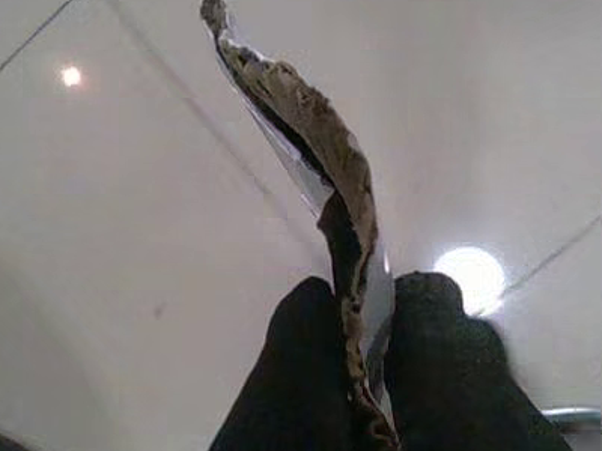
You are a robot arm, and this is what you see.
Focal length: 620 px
Give an estimate of the distance between the spot at 270,265 and the spot at 541,214. In cm, please.
About 26.6 centimetres.
Where along the depth axis is the spot at 541,214, counting from the camera in cm?
Maybe 57.2 centimetres.
At what distance from the camera does the spot at 512,209 appear in cm?
It's 57.7 centimetres away.
